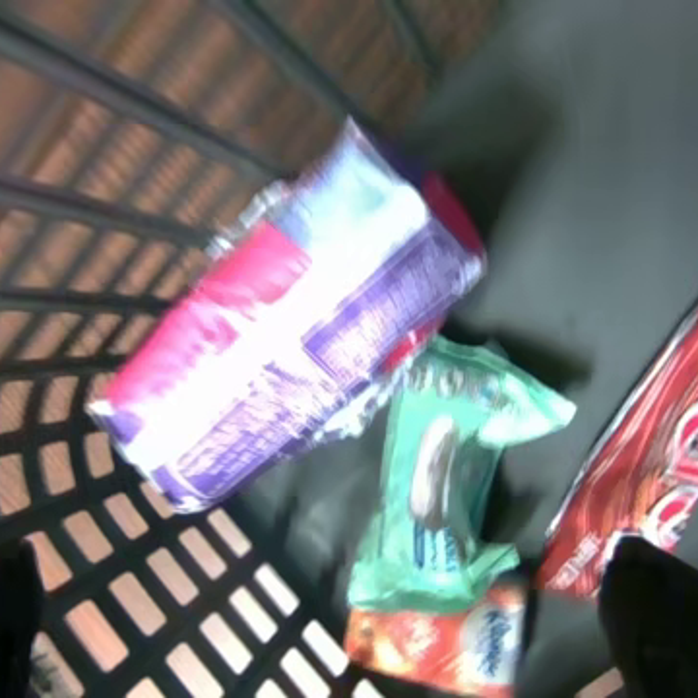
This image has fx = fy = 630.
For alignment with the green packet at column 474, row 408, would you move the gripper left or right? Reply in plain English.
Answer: Aligning the TCP with the green packet at column 474, row 408 requires a shift to the right.
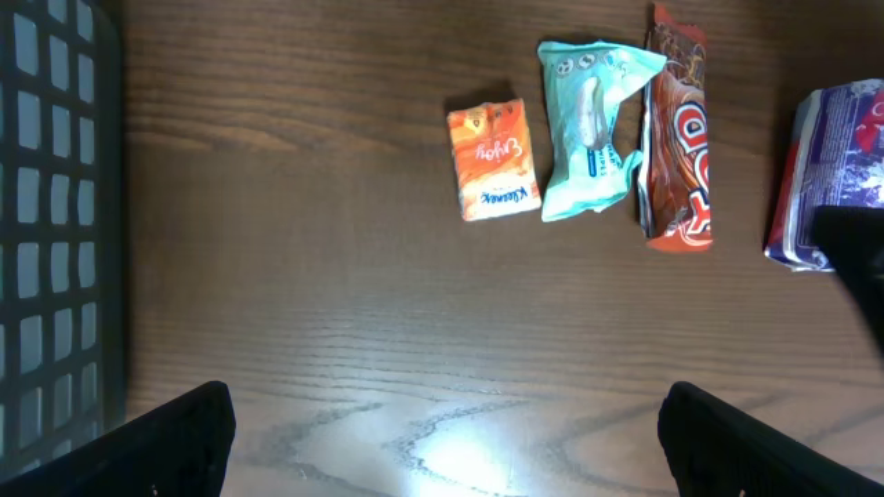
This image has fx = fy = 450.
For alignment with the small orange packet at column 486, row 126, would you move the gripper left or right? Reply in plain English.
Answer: Aligning the TCP with the small orange packet at column 486, row 126 requires a shift to the right.
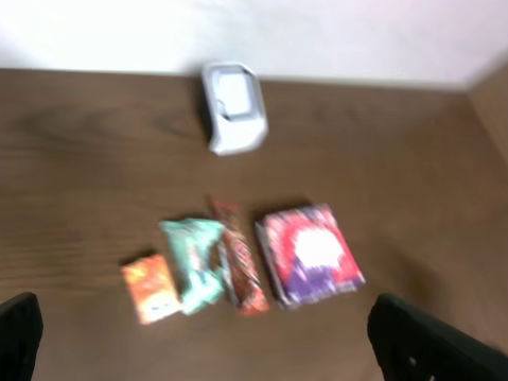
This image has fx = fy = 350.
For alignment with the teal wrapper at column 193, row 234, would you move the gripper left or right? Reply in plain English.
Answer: Aligning the TCP with the teal wrapper at column 193, row 234 requires a shift to the left.
